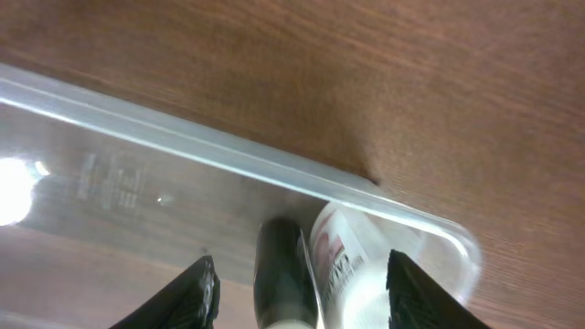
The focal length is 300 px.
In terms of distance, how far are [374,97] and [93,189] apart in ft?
0.696

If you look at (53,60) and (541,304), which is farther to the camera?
(541,304)

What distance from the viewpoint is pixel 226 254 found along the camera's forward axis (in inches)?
9.05

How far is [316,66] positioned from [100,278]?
23.0 centimetres

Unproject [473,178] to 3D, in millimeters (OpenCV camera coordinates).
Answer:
(141, 12, 226)

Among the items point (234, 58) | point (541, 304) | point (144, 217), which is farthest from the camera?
point (541, 304)

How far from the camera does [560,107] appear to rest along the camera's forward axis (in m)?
0.217

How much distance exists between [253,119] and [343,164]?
0.238ft

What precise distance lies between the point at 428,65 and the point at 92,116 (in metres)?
0.233

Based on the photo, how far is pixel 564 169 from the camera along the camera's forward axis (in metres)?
0.228

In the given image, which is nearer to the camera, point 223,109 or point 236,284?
point 223,109

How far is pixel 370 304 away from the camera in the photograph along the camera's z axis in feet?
0.415

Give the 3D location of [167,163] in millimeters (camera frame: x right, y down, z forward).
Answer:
(-87, 0, 212)

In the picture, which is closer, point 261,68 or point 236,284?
point 261,68

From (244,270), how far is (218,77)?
147mm

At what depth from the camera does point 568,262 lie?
247 mm

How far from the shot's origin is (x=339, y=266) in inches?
5.92

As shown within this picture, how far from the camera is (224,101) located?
0.672 feet

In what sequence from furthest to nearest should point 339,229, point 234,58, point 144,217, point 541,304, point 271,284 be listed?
point 541,304, point 144,217, point 234,58, point 339,229, point 271,284

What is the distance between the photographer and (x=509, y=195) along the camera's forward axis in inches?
9.09

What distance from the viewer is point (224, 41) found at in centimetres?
19.6

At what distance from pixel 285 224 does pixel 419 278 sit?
5.90 inches

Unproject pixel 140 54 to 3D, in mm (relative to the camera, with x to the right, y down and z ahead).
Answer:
(-99, -72, 195)
